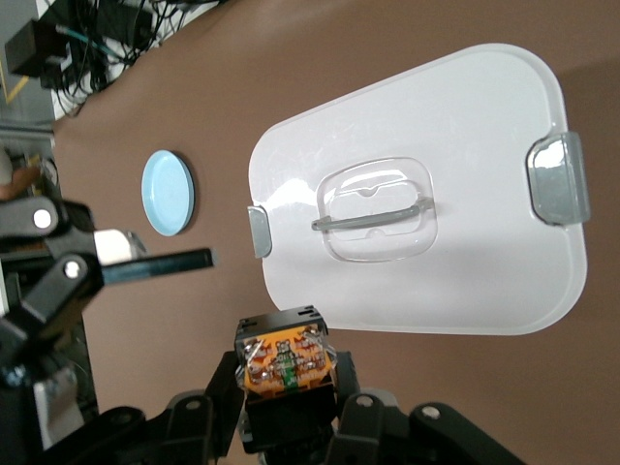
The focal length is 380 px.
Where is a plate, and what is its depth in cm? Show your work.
Pixel: (167, 176)
Endpoints: (168, 151), (168, 235)
Apparent size = 235 - 151 = 84 px
Actual size ≈ 18.7 cm
Distance = focal length * actual size / apparent size = 380 * 18.7 / 84 = 84.6 cm
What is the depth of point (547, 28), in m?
0.391
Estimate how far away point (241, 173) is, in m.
0.694
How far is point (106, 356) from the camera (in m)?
1.156
